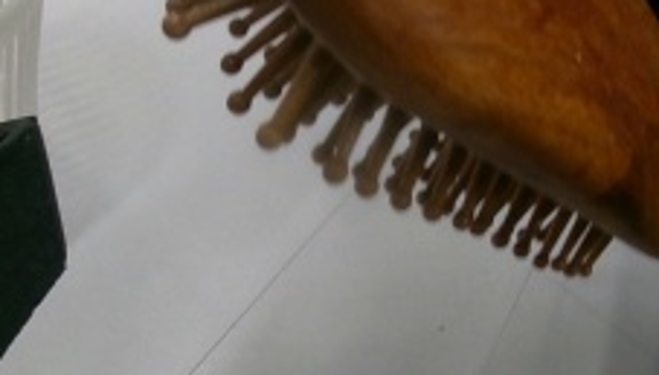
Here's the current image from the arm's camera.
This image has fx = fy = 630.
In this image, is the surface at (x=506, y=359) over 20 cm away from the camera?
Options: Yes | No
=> Yes
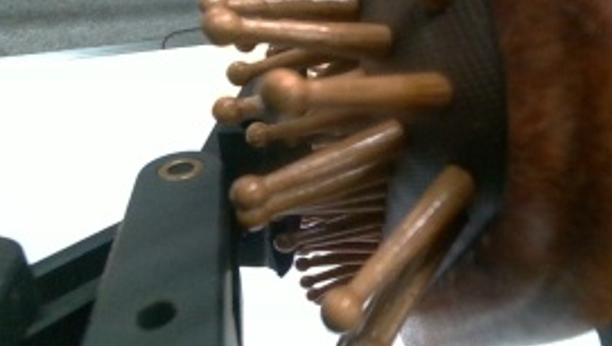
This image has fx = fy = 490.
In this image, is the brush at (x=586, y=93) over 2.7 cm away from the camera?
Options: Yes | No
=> Yes
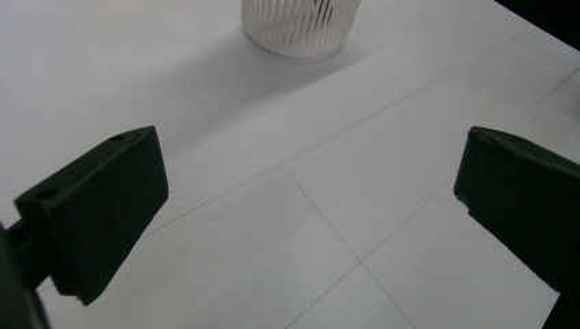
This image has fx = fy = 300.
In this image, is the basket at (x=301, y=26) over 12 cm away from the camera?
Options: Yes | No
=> Yes
